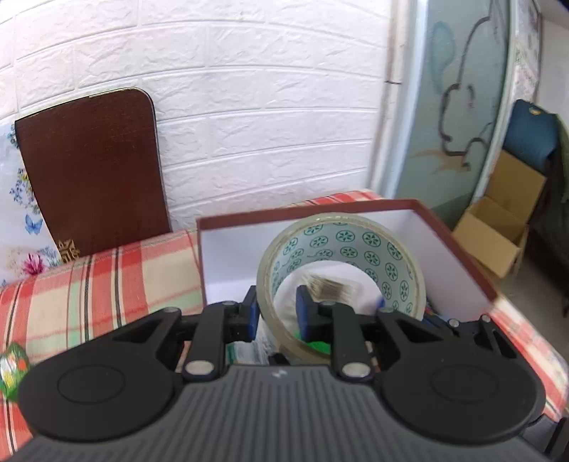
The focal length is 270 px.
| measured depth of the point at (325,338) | 9.9 centimetres |
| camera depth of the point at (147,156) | 33.4 centimetres |
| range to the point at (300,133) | 47.3 centimetres |
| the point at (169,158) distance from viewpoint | 37.6 centimetres |
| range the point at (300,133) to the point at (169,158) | 24.0 centimetres |
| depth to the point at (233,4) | 28.2 centimetres |
